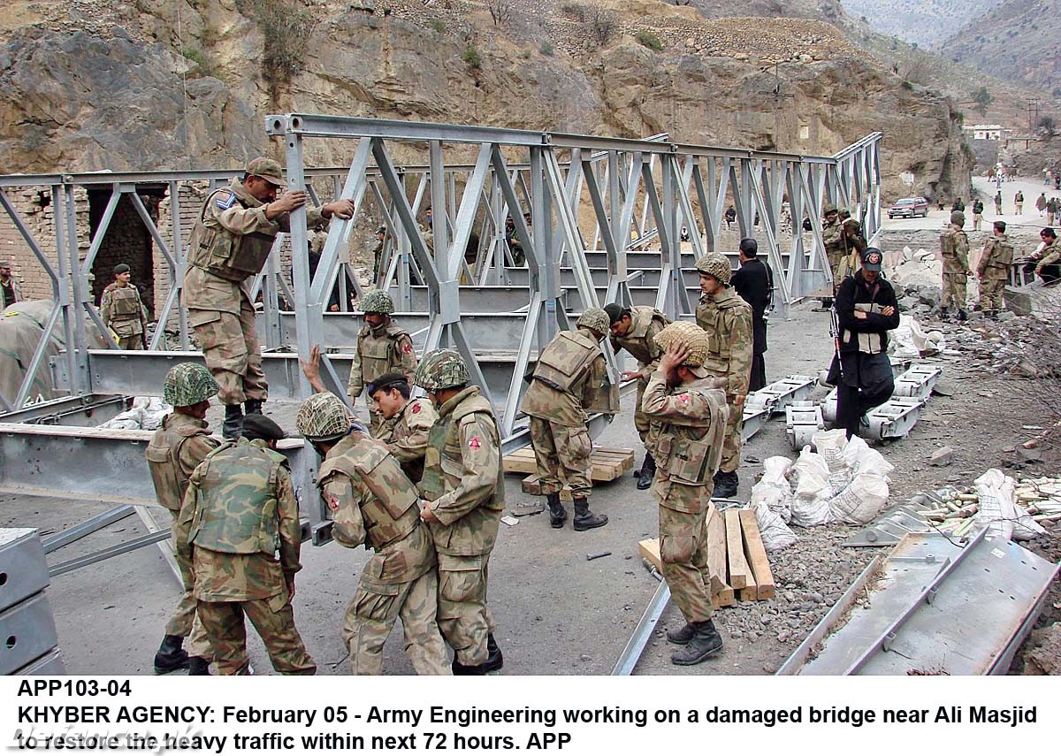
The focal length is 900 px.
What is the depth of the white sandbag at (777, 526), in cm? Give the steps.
Edges: (760, 500), (777, 552)
True span ≈ 35.0 cm
Span in pixels = sqrt((777 - 760)^2 + (552 - 500)^2) = 55 px
Distance from the camera = focal length * true span / span in pixels = 900 * 35.0 / 55 = 572.7 cm
